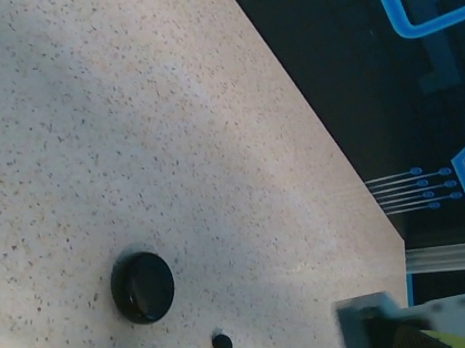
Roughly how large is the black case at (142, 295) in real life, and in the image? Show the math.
True size: about 4.7 cm
Edge pixels: (142, 252), (142, 324)
Size in the image = 324 - 252 = 72 px
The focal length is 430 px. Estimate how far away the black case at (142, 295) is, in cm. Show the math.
Depth = focal length * true size / size in the image = 430 * 4.7 / 72 = 28.1 cm
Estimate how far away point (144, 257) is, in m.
0.29
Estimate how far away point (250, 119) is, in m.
0.49
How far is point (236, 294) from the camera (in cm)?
40.1
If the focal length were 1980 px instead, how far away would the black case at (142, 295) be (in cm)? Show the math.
Depth = focal length * true size / size in the image = 1980 * 4.7 / 72 = 129.2 cm
